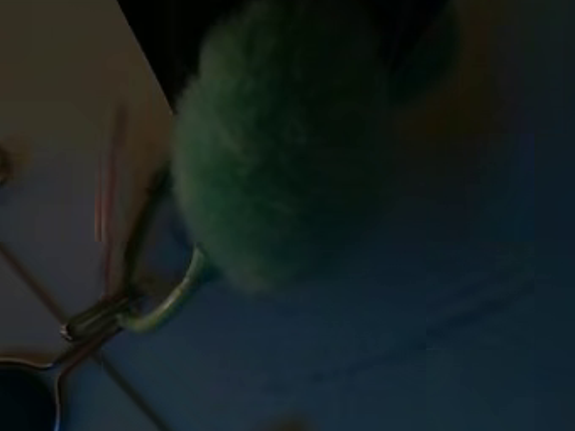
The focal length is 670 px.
- the point at [325, 222] to the green pompom keychain near [286, 156] dist: 0.9 cm
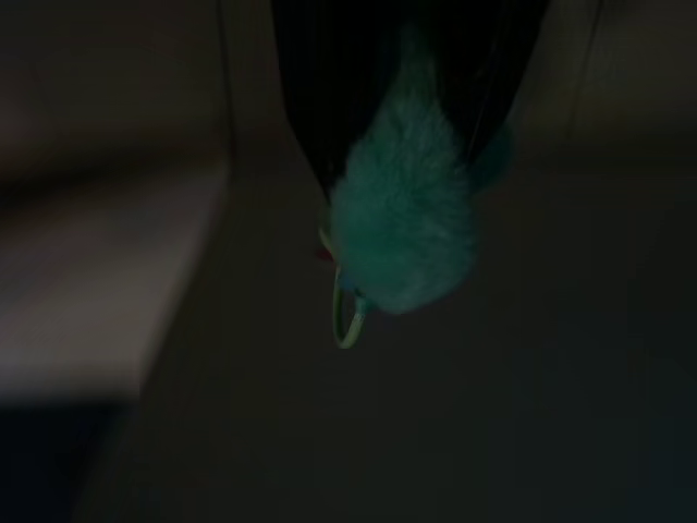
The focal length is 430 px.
- the fluffy teal pom-pom keychain near [407, 233] to the point at [430, 141] dist: 1.6 cm
